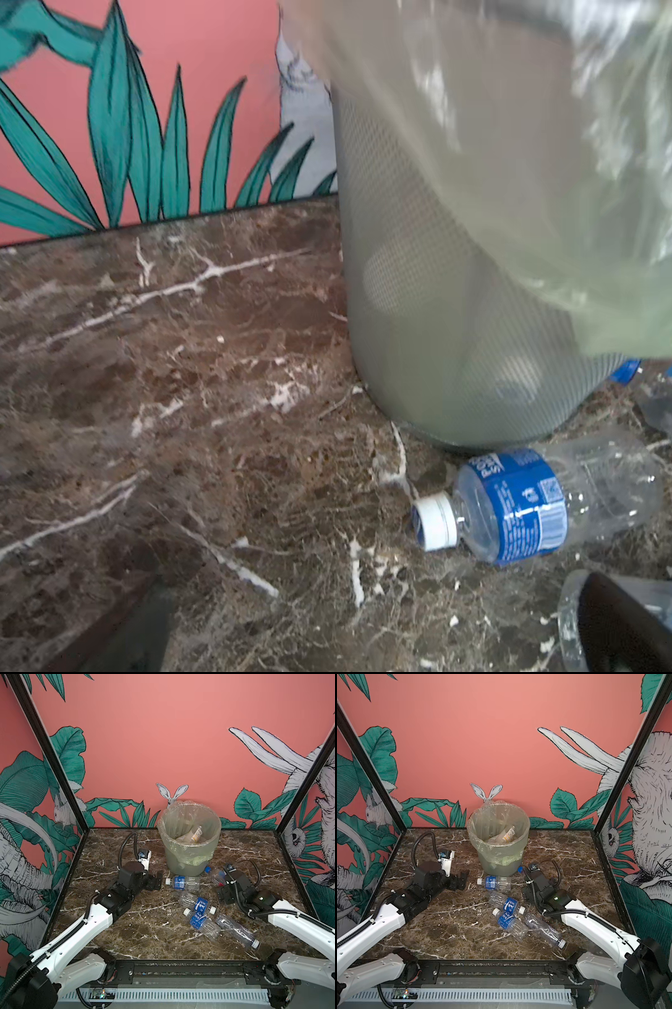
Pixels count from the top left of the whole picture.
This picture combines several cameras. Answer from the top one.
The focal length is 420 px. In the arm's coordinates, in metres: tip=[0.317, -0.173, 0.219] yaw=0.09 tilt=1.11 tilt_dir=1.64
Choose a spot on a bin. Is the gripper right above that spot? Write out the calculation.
Bin: pixel (419, 257)
Where the gripper would land: (349, 660)
Offset right in the image ~ 0.027 m
Offset up in the image ~ 0.140 m
Image right, in the arm's axes = (cos(yaw), sin(yaw)) = (cos(0.09), sin(0.09)) = (0.996, 0.090)
Image up, in the arm's axes = (-sin(yaw), cos(yaw)) = (-0.090, 0.996)
Move = offset right * image right + offset up * image up = 0.027 * (0.996, 0.090) + 0.140 * (-0.090, 0.996) = (0.014, 0.142) m
New position = tip + move = (0.317, -0.173) + (0.014, 0.142) = (0.331, -0.031) m
Length of the move = sqrt(0.014**2 + 0.142**2) = 0.143 m
Lined up (within 0.02 m)? 0.143 >= 0.02, so no
